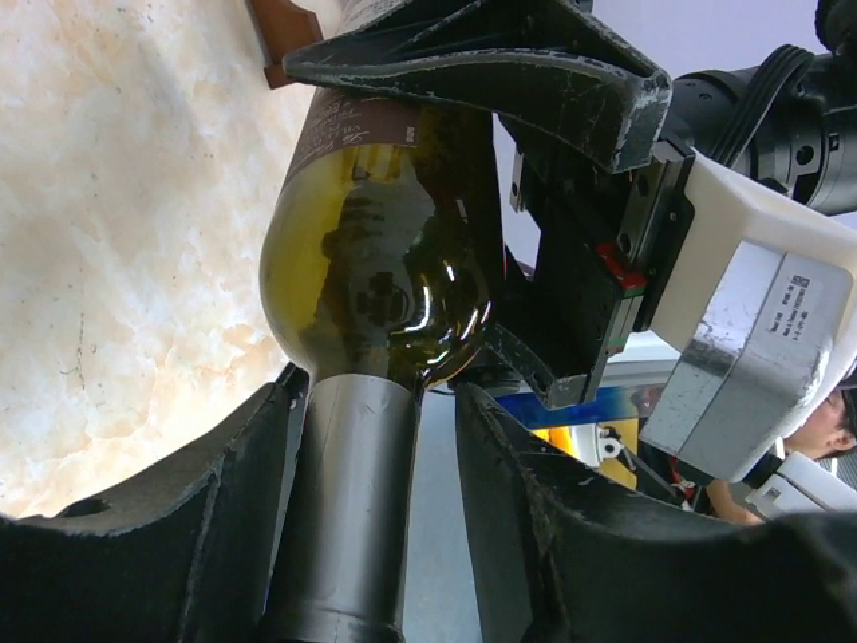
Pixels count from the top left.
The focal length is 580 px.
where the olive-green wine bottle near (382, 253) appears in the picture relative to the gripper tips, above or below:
above
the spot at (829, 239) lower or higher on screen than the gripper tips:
higher
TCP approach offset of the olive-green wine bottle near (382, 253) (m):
0.020
